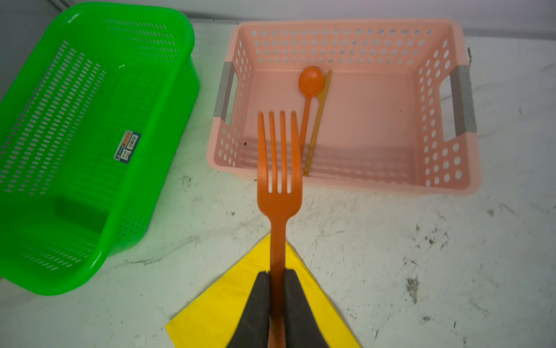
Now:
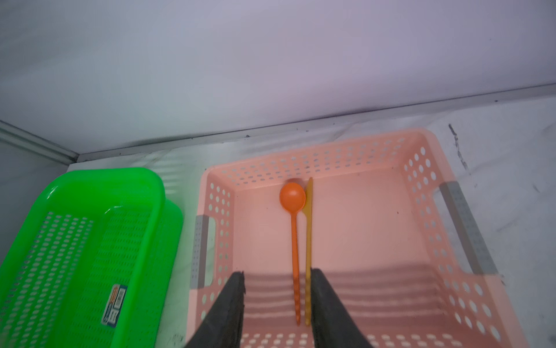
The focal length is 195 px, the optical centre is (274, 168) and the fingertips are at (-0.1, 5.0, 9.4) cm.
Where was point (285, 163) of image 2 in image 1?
[314, 38]
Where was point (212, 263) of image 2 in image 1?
[231, 112]
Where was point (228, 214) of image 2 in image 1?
[247, 85]
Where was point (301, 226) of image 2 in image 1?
[313, 109]
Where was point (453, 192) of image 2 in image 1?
[461, 73]
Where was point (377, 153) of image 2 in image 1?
[401, 49]
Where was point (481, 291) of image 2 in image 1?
[457, 148]
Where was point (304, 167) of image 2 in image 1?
[329, 52]
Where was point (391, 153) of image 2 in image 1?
[412, 53]
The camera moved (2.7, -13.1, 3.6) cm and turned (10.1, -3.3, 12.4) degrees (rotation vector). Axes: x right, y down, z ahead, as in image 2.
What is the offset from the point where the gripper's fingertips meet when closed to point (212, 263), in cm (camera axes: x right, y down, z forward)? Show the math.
Same point in image 1: (231, 112)
Lens distortion: small, but non-square pixels can throw off triangulation
Depth ≈ 27.3 cm
Right of the camera ≈ -8.7 cm
Down from the camera ≈ 12.4 cm
Offset = (right, down, depth) − fingertips = (-8.7, 12.4, 27.3) − (-0.1, 5.0, 9.4) = (-8.6, 7.4, 17.9) cm
Between the fingers? no
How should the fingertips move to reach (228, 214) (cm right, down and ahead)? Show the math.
Same point in image 1: (247, 85)
Lens distortion: small, but non-square pixels can throw off triangulation
Depth ≈ 31.1 cm
Right of the camera ≈ -7.3 cm
Down from the camera ≈ 6.8 cm
Offset = (right, down, depth) − fingertips = (-7.3, 6.8, 31.1) − (-0.1, 5.0, 9.4) = (-7.2, 1.8, 21.7) cm
Between the fingers? no
